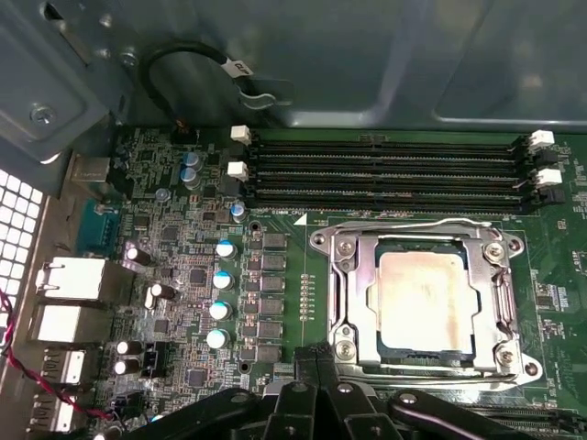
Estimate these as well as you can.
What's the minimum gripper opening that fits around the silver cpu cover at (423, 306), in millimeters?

83 millimeters.

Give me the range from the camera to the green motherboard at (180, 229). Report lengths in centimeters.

18.4 centimeters.

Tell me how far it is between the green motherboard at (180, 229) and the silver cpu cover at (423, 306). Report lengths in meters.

0.121 meters.

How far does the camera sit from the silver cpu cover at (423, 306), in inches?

6.3 inches.

